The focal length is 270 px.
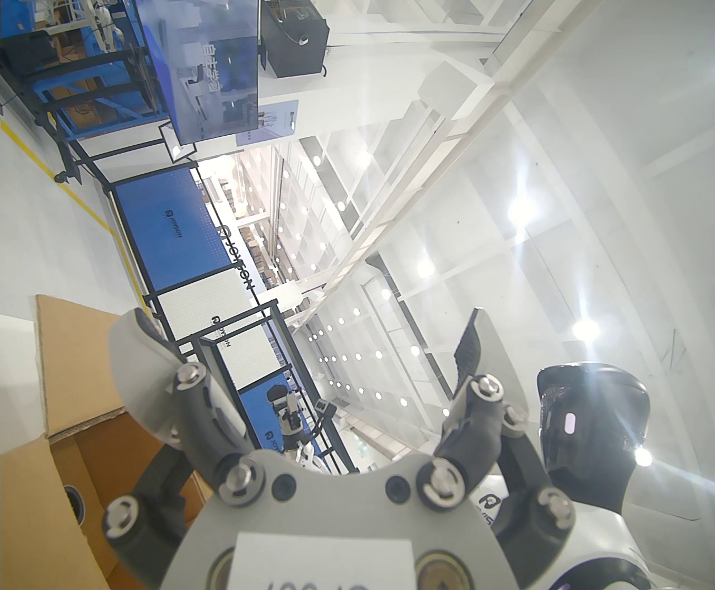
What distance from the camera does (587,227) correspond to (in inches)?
154.63

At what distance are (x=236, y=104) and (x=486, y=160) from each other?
4.25 metres

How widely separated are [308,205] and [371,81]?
327.2 centimetres

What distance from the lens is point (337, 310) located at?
7305 mm

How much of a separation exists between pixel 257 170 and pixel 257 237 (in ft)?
5.01

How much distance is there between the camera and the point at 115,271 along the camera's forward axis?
237.0cm

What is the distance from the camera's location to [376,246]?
635.5 cm

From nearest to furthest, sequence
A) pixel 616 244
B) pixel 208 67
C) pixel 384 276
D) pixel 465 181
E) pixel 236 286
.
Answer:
pixel 208 67 < pixel 236 286 < pixel 616 244 < pixel 465 181 < pixel 384 276

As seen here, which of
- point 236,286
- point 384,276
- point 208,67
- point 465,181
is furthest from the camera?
point 384,276

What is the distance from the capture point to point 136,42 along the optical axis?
75.77 inches

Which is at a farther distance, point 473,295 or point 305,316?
point 305,316

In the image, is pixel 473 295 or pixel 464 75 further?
pixel 473 295

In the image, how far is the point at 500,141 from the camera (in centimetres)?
441.4

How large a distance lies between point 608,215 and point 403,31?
153.63 inches

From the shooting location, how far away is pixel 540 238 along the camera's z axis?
14.387ft

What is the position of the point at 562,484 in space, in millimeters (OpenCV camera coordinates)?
(405, 338, 457)

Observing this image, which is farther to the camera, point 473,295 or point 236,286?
point 473,295

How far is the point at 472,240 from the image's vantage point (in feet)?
16.33

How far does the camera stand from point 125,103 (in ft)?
7.30

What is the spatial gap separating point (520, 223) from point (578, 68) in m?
2.21

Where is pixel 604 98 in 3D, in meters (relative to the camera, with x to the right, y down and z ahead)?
(3.514, -2.687, 3.188)

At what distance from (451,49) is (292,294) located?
5354mm

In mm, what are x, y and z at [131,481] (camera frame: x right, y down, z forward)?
(-360, 311, 429)
